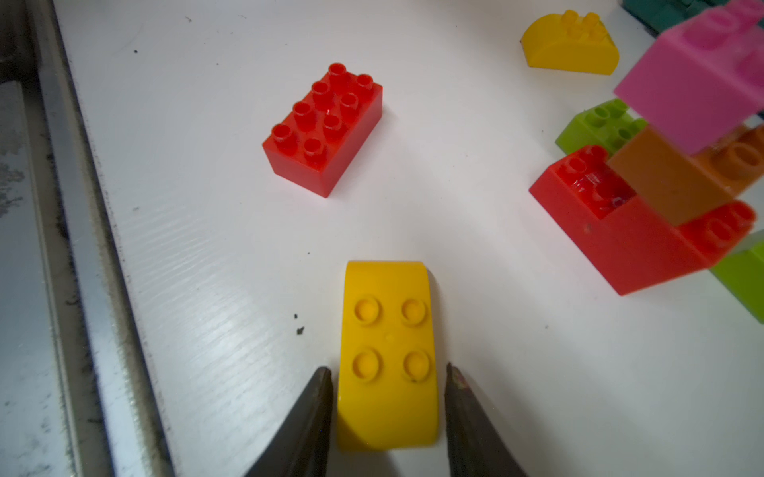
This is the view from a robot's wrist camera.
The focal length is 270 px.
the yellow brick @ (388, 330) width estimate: 3.1 centimetres.
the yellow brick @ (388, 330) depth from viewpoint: 9.0 centimetres.
